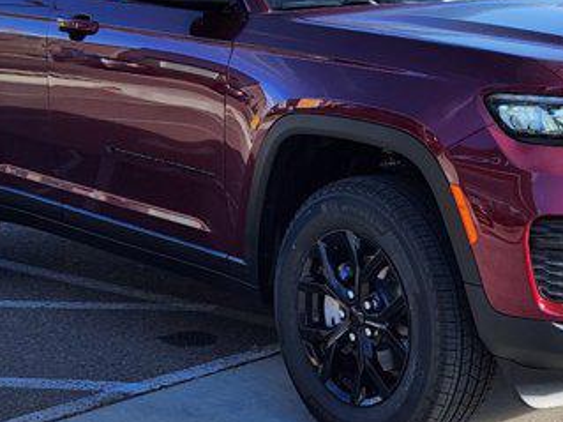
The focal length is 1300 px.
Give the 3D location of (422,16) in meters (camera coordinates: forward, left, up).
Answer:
(4.07, -0.45, 0.62)

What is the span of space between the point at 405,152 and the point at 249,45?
821mm

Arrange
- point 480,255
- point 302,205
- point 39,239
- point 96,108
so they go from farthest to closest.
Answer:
point 39,239
point 96,108
point 302,205
point 480,255

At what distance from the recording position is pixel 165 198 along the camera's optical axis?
465 cm

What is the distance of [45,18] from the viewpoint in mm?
5222

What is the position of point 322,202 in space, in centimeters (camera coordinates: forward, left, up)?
(397, -12, 3)

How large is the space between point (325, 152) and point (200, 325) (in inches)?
57.7

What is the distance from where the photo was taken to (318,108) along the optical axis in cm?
394

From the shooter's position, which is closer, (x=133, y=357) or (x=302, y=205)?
(x=302, y=205)

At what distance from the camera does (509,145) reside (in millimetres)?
3410

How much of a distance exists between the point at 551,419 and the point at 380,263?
0.93 m

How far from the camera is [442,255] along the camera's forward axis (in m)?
3.65

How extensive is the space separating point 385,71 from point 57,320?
7.76ft

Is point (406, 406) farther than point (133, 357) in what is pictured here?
No

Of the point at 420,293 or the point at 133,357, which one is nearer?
the point at 420,293

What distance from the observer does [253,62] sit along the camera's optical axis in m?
4.20

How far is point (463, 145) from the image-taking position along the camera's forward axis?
349 centimetres

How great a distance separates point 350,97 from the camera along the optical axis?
12.6ft

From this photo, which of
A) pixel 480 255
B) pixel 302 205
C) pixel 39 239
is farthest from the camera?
pixel 39 239

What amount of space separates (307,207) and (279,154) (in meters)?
0.25

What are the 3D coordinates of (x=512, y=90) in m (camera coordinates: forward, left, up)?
(3.42, -0.62, 0.32)

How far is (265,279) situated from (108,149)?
907mm

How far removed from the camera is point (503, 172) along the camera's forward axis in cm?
341
